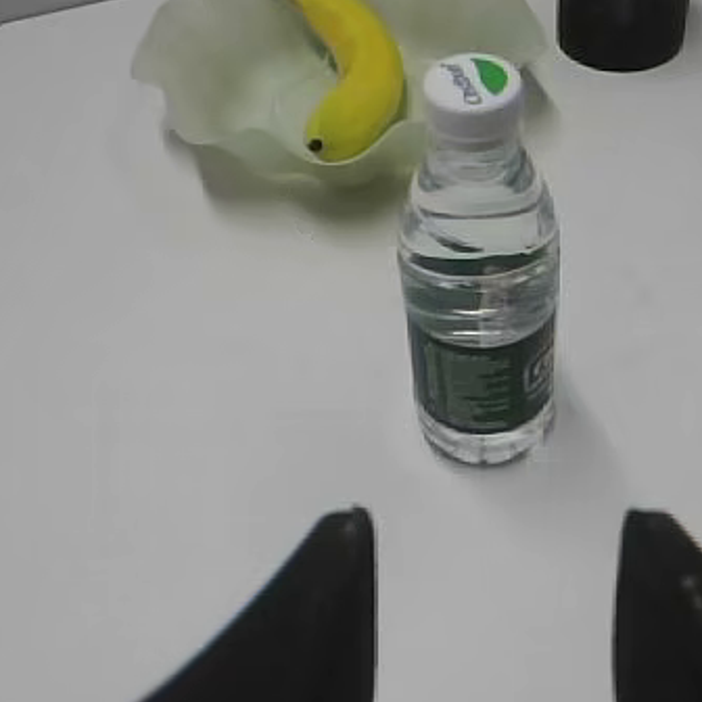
the banana depth along approach from the gripper tips = 0.419 metres
left or right from the jaws to the banana = Left
